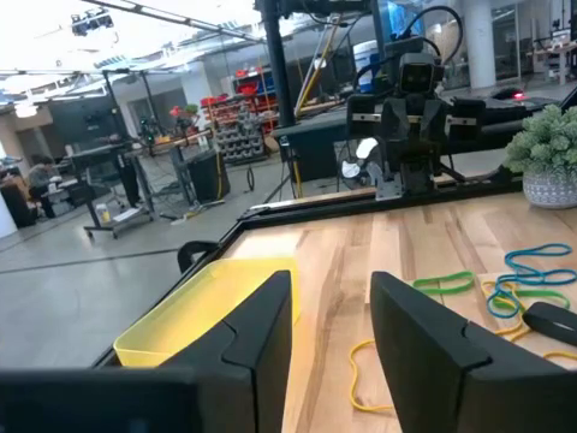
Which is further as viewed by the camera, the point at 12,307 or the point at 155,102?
the point at 155,102

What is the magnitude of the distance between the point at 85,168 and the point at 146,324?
3790 millimetres

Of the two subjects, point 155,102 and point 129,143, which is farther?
point 155,102

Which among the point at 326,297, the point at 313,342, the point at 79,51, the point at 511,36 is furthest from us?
the point at 79,51

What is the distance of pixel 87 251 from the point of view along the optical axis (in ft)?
10.150

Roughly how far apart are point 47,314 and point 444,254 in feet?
8.196

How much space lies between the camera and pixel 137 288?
2277 millimetres

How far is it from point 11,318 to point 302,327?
8.688ft

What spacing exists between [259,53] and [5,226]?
3138 mm

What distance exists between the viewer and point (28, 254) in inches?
132.90

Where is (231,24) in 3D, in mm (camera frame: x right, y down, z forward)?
(-576, -1946, 3967)

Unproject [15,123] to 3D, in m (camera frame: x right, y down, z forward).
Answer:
(-2.845, -0.970, 4.088)

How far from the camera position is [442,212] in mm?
480

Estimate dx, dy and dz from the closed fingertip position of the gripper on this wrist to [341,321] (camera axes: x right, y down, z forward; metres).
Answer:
(0.035, 0.073, 0.235)

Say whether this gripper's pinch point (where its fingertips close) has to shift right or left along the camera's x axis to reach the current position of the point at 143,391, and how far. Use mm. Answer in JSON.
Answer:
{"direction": "left", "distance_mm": 26}

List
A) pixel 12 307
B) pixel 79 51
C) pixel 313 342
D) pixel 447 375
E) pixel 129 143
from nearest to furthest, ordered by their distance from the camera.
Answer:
pixel 447 375 < pixel 313 342 < pixel 12 307 < pixel 129 143 < pixel 79 51

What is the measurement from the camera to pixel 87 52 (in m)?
3.996

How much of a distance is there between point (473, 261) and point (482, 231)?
0.201 feet

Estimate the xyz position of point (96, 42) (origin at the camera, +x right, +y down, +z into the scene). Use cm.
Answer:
(-193.9, -176.0, 397.3)

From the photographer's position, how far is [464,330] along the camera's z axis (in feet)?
0.230

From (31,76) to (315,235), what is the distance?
463.5cm

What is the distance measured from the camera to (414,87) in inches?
20.00

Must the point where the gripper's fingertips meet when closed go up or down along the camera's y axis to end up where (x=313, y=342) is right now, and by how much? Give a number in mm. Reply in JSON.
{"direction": "down", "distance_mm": 87}

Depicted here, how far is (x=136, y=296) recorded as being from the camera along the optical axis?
7.178 feet

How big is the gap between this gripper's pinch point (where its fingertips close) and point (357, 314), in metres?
0.253

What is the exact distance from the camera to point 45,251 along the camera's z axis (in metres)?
3.342

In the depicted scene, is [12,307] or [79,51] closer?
[12,307]
